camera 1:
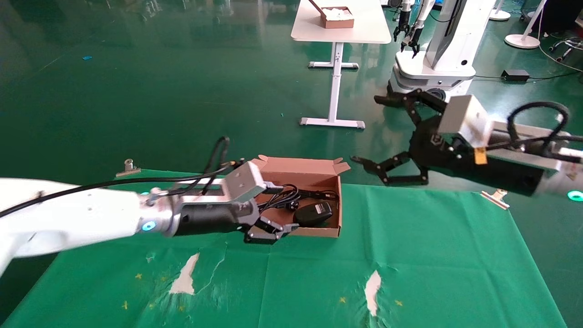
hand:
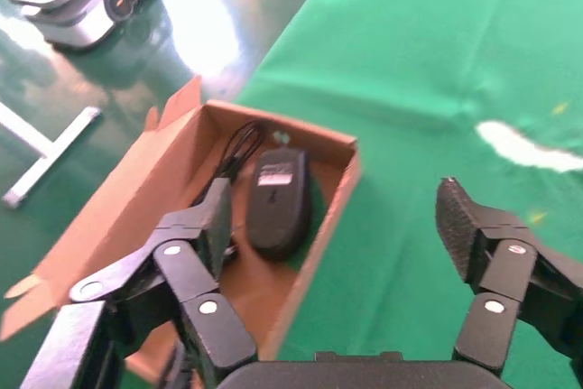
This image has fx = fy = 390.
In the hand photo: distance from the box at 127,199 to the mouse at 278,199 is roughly 152 mm
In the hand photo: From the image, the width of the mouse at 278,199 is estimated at 56 mm.
